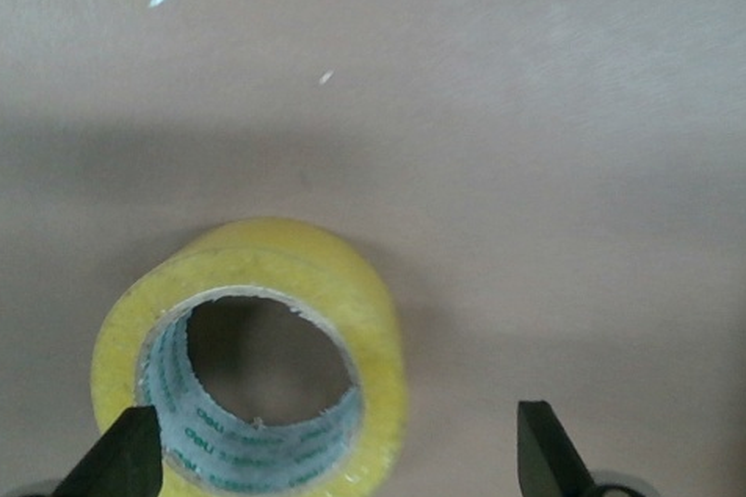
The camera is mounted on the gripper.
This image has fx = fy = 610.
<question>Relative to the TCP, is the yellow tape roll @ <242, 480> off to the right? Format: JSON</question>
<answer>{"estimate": false}</answer>
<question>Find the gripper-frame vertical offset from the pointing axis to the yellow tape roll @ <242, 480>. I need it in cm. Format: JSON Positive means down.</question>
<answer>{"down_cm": 4.6}</answer>
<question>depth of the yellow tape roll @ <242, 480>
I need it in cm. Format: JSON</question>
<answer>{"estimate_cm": 21.1}</answer>
